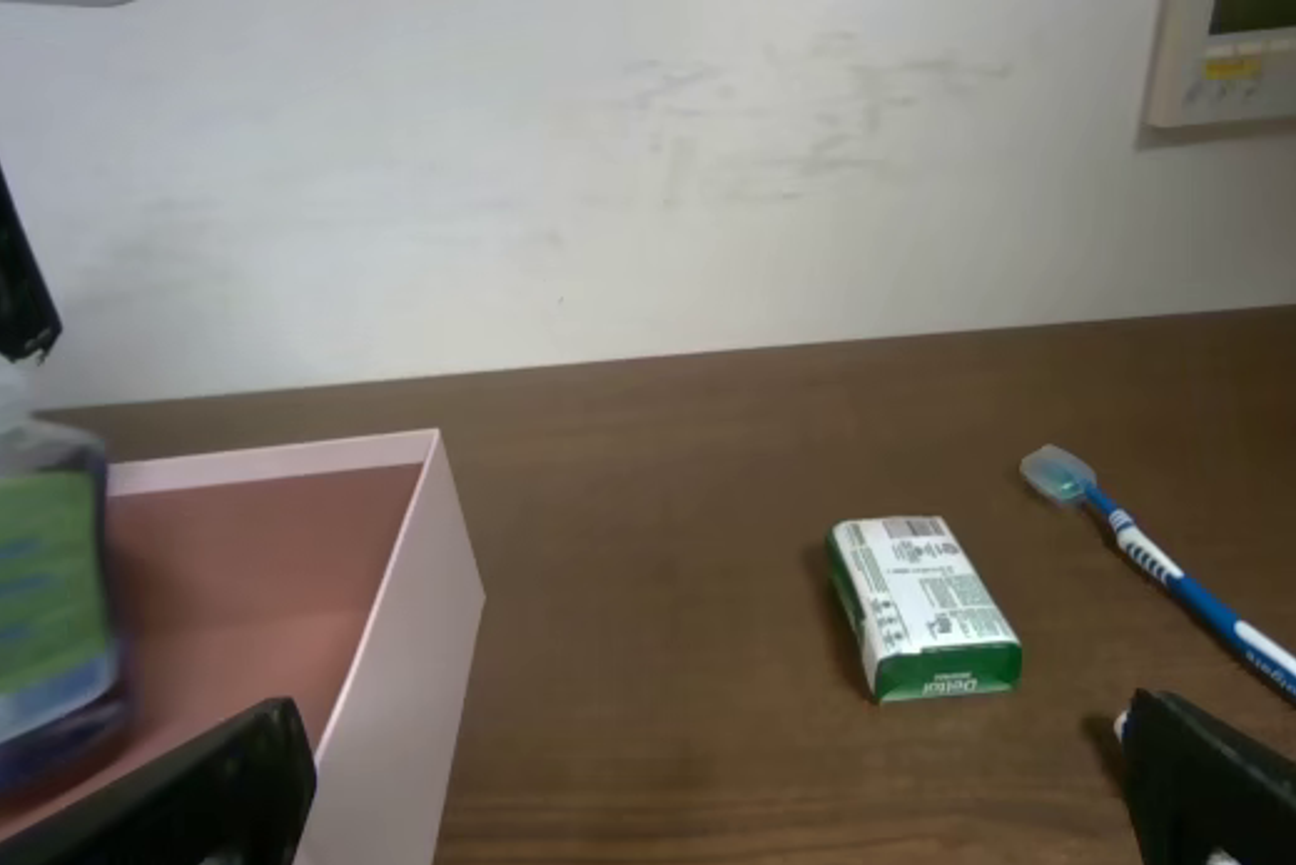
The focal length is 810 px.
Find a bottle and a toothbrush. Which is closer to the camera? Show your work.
Bottle: at (18, 701), depth ≈ 24.6 cm
Toothbrush: at (1060, 474), depth ≈ 42.1 cm
Compare the depths: 24.6 < 42.1
Closer: bottle
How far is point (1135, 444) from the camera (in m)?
0.467
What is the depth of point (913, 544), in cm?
35.4
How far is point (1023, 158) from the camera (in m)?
0.574
